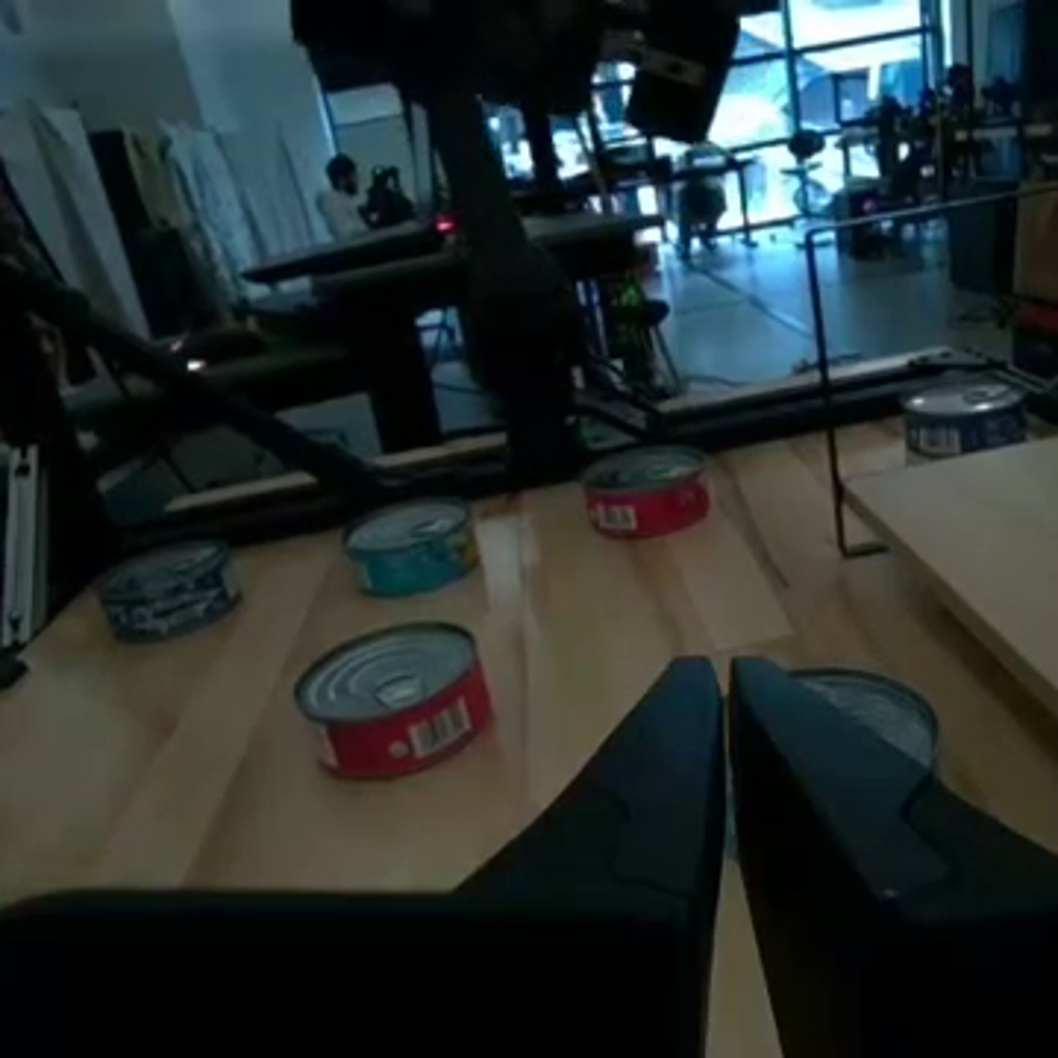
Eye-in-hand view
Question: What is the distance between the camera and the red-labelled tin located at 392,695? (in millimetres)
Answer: 419 millimetres.

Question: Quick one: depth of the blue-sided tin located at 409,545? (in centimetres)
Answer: 59.3 centimetres.

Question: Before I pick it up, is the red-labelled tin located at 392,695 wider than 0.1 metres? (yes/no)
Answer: No.

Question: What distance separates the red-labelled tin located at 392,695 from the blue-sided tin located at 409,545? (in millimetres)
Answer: 188 millimetres.

